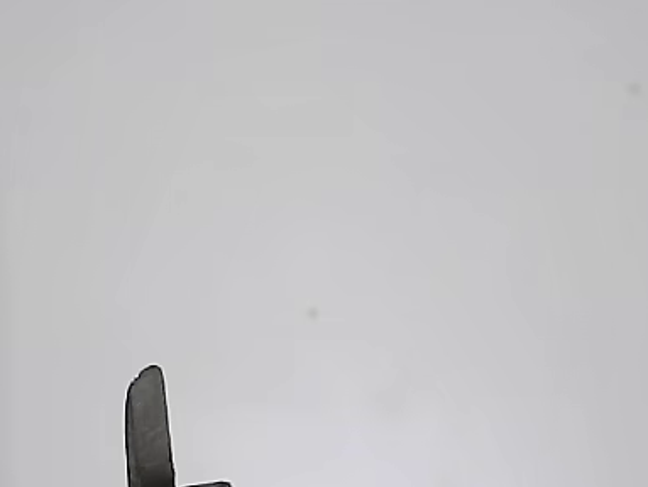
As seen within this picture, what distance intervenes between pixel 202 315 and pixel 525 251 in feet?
0.29

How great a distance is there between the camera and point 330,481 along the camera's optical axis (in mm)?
289

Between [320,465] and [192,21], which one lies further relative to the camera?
[192,21]

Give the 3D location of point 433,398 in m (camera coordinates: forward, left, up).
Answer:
(0.299, -0.028, -0.040)

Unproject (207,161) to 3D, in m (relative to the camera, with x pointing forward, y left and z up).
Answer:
(0.335, 0.033, 0.024)

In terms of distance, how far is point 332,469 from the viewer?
29.1cm

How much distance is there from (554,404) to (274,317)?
0.253ft

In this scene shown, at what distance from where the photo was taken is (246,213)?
0.33 m

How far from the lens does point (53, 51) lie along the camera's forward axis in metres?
0.36

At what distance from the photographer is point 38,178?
13.18 inches

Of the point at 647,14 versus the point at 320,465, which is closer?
the point at 320,465

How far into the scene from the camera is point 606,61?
34.8 centimetres

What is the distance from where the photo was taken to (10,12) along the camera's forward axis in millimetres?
366

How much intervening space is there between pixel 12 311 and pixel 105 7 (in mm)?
109

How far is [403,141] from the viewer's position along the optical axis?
13.22 inches

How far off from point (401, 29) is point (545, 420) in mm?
131

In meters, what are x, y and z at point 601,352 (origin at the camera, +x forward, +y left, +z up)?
(0.303, -0.074, -0.029)

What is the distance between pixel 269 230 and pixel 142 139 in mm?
50

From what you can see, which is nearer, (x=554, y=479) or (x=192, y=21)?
(x=554, y=479)

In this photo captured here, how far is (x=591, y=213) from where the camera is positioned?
0.32 meters

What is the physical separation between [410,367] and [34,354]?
10.1 centimetres
